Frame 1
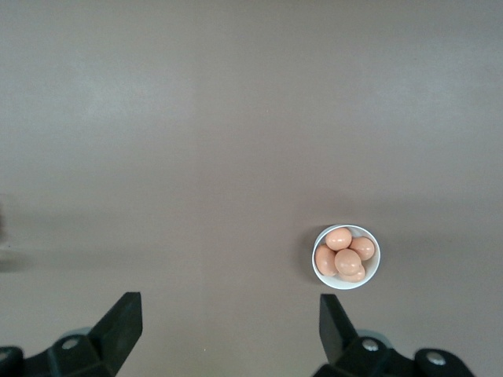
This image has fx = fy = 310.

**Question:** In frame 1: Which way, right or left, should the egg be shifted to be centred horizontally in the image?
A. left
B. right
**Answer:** A

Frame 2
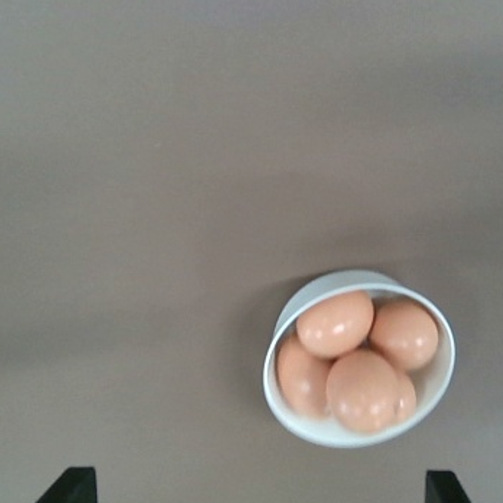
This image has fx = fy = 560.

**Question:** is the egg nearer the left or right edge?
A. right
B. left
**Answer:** A

